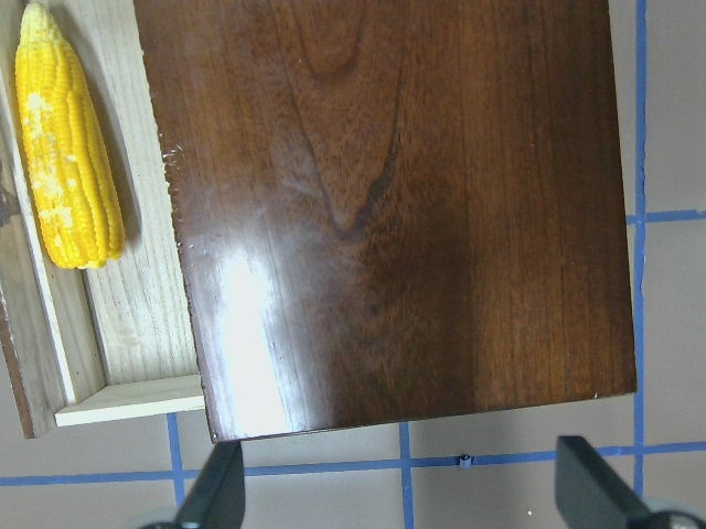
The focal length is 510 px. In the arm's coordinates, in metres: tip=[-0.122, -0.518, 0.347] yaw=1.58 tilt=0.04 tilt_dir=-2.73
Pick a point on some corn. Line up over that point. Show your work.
Corn: pixel (77, 206)
Where the gripper would land: (382, 344)
Error right in the picture ≈ -0.200 m
Error up in the picture ≈ 0.088 m
Picture right, in the arm's axes = (cos(yaw), sin(yaw)) = (cos(1.58), sin(1.58)) = (-0.009, 1.000)
Picture up, in the arm's axes = (-sin(yaw), cos(yaw)) = (-1.000, -0.009)
Move = error right × picture right + error up × picture up = -0.200 × (-0.009, 1.000) + 0.088 × (-1.000, -0.009) = (-0.086, -0.201) m
Goal = tip + move = (-0.122, -0.518) + (-0.086, -0.201) = (-0.208, -0.719) m
Distance to move = √((-0.086)² + (-0.201)²) = 0.219 m
Lined up already (within 0.02 m)? 0.219 ≥ 0.02, so no
